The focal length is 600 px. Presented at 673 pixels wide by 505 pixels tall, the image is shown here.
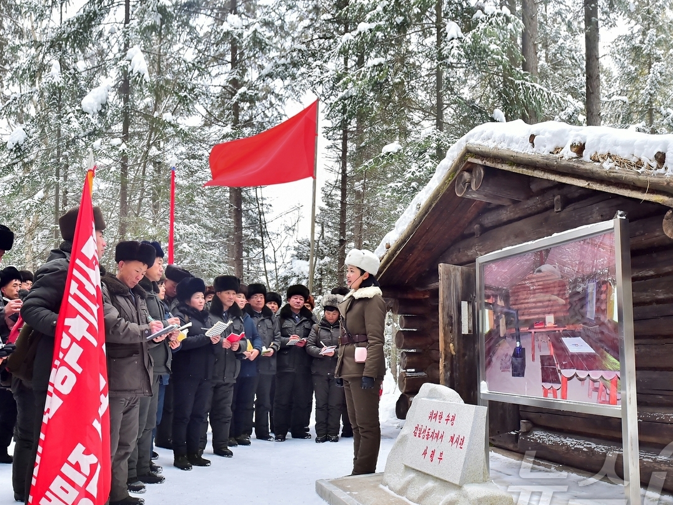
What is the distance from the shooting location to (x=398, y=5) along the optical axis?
44.8 feet

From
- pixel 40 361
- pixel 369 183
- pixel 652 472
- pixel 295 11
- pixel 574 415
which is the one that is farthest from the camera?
pixel 369 183

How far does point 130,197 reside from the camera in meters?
19.6

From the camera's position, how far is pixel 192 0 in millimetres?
18221

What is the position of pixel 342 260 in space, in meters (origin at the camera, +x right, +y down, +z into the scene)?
(0.15, 0.22, 16.69)

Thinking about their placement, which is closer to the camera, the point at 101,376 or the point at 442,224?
the point at 101,376

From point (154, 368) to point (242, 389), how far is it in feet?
10.6

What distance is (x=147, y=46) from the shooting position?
16.8 metres

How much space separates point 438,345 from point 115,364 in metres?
5.30

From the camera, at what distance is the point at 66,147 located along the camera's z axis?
15.3 meters

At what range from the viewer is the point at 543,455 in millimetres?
7107

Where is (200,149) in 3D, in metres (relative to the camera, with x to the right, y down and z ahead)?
(-4.36, -3.30, 19.09)

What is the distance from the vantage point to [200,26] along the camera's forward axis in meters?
18.5

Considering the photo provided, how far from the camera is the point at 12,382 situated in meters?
5.11

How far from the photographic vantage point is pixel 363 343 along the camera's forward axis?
247 inches

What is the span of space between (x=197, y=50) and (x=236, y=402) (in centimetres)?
1281

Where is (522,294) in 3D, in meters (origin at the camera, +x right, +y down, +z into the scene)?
(1.75, 0.40, 5.69)

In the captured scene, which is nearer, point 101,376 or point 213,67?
point 101,376

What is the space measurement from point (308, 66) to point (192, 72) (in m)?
3.33

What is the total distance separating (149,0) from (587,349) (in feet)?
47.0

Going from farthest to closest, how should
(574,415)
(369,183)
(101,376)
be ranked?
(369,183), (574,415), (101,376)

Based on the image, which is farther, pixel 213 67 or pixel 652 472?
pixel 213 67

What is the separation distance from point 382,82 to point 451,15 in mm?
2341
